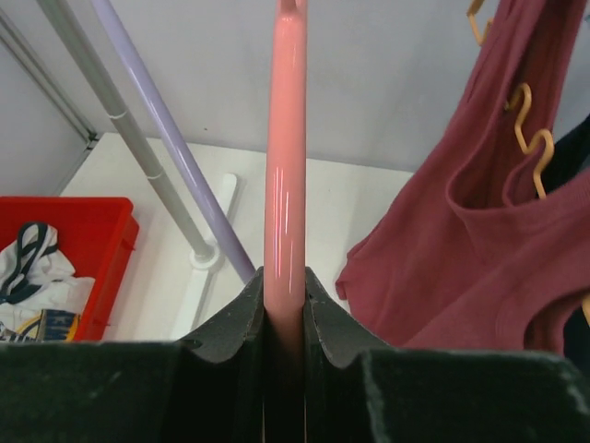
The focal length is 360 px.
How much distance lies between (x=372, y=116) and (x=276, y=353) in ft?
2.010

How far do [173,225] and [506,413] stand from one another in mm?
728

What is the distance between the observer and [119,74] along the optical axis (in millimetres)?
712

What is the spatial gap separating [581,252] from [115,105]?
1.260ft

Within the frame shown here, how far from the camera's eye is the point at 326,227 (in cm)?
67.7

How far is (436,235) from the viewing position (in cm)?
38.6

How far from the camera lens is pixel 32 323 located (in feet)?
1.831

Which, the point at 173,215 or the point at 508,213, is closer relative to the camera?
the point at 508,213

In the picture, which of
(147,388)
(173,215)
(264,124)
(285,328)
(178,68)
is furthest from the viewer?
(264,124)

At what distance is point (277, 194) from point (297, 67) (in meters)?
0.042

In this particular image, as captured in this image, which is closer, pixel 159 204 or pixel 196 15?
pixel 196 15

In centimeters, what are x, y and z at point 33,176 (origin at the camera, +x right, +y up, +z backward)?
(-57.9, 10.6, -79.0)

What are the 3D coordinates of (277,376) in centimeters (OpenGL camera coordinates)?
(-0.5, -4.0, -9.5)

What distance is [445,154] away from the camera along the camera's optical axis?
0.342 m

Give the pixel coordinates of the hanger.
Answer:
(521,118)

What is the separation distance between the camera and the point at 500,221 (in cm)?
25.5

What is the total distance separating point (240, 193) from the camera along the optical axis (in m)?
0.740

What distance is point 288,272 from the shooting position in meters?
0.100
